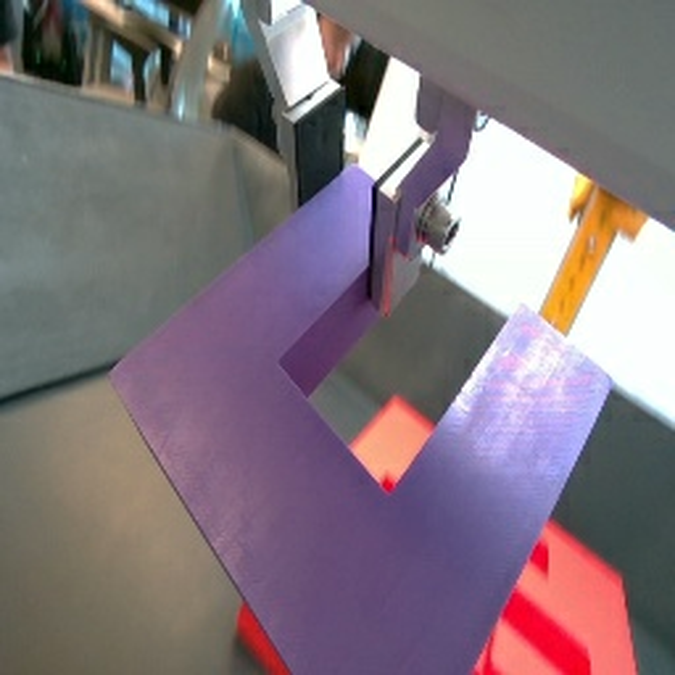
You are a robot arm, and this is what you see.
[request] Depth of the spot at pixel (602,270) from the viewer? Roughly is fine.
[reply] 499 mm
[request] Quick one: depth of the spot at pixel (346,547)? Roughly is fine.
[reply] 134 mm
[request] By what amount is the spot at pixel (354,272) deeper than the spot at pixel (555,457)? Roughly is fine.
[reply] 34 mm
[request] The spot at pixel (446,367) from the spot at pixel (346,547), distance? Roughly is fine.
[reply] 375 mm
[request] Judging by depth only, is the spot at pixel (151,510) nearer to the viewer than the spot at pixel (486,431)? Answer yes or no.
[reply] no
